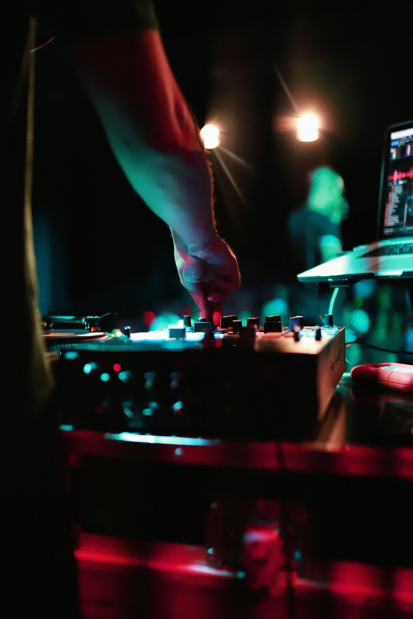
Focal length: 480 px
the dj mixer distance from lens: 55.4cm
